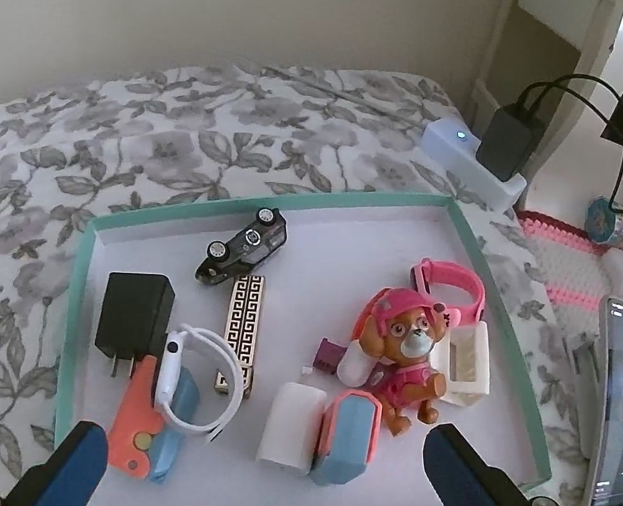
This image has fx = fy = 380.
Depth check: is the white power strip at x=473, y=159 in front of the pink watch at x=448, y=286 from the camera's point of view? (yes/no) No
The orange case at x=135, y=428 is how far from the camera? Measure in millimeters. 175 mm
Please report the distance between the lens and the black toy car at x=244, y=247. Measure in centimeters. 24.9 cm
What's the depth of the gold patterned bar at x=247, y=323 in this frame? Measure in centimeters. 22.8 cm
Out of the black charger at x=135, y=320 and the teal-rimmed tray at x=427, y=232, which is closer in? The black charger
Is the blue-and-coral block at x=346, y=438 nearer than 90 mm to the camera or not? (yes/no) No
